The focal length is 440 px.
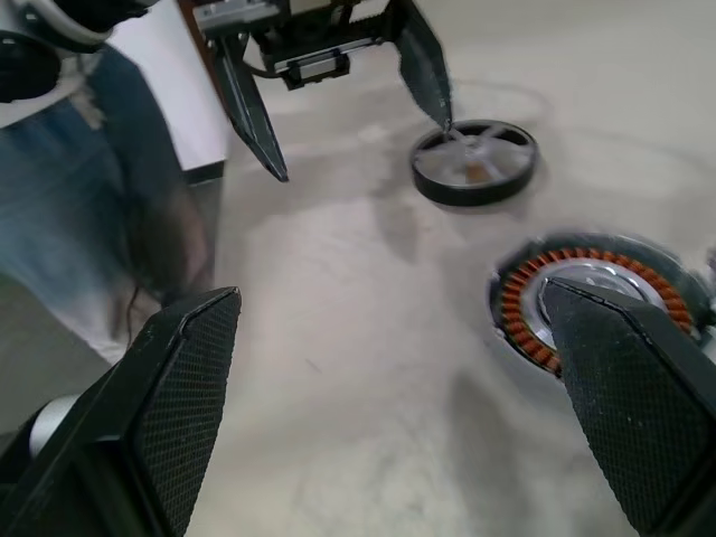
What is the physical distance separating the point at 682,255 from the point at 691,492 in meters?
0.186

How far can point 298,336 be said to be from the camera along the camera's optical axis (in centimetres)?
22.8

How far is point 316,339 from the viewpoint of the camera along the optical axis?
224 millimetres

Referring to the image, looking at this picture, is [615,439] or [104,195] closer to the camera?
[615,439]

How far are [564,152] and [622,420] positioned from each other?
257 millimetres

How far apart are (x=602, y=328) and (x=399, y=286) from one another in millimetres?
157

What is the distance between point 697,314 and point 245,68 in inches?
8.70

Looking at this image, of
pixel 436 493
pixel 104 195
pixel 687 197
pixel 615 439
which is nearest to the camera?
pixel 615 439

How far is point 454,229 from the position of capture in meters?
0.260

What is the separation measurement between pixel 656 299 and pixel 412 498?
0.433ft

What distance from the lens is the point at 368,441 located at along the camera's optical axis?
0.182m

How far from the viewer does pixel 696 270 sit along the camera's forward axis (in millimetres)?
199

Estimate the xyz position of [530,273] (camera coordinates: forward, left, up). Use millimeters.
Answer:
(214, -86, -2)

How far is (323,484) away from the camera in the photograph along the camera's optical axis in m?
0.174

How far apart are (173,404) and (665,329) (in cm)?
7.9

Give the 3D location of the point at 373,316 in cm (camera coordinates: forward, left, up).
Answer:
(22.6, -1.0, -2.4)

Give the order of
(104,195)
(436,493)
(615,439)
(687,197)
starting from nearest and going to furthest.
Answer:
(615,439) → (436,493) → (687,197) → (104,195)

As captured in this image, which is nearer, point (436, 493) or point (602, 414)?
point (602, 414)

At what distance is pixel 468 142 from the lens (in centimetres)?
29.8

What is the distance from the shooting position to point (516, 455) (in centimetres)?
16.5

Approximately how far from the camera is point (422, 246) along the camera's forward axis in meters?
0.256

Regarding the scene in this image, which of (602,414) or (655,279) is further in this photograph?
(655,279)

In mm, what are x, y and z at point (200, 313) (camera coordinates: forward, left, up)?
(80, 28, -8)
